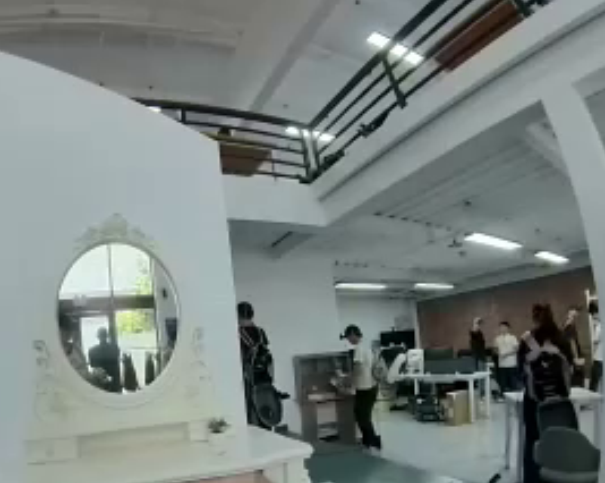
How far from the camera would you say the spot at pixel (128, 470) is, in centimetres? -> 64.9 centimetres
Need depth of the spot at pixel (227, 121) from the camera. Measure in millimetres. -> 4029 millimetres
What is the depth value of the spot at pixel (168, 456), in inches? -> 30.5 inches
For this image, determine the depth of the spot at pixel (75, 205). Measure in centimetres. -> 107.0 centimetres
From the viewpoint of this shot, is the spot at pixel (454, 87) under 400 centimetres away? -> yes
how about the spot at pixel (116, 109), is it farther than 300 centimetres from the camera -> no
